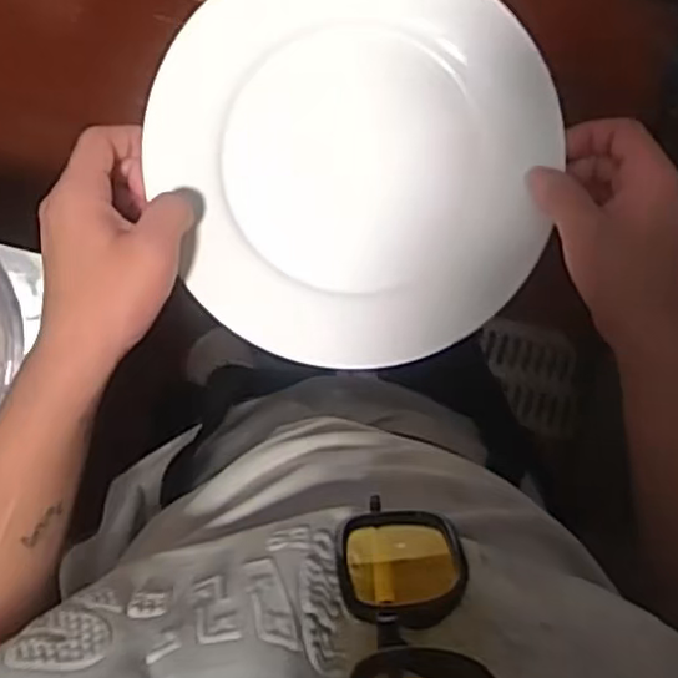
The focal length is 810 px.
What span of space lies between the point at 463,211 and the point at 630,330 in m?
0.122

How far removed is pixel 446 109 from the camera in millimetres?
495

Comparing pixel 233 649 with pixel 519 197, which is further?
pixel 519 197

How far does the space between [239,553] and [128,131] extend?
26.8 cm

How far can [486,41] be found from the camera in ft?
1.579

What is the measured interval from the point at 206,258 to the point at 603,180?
0.809 feet

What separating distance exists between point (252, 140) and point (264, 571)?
0.285 meters

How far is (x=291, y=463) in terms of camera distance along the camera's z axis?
15.71 inches

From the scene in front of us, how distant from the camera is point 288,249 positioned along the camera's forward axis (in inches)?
19.81

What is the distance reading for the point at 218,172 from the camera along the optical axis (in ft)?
1.604

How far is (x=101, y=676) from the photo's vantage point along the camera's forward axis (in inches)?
10.39

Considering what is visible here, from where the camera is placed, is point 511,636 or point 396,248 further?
point 396,248

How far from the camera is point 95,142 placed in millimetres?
448

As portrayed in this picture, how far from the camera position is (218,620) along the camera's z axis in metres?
0.277

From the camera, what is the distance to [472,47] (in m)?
0.484

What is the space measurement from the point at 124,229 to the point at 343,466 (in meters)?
0.170

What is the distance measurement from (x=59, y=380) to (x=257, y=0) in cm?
25.0

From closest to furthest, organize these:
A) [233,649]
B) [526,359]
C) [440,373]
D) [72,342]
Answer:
[233,649] → [72,342] → [440,373] → [526,359]

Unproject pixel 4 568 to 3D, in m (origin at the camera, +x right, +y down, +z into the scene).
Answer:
(-0.174, 0.119, 0.419)

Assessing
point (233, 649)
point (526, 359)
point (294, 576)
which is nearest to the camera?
point (233, 649)

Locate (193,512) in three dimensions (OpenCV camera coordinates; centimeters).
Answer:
(-6.8, 8.1, 37.9)

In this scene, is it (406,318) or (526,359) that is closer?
(406,318)

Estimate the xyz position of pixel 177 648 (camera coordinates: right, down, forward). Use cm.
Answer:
(-5.3, 10.2, 26.9)
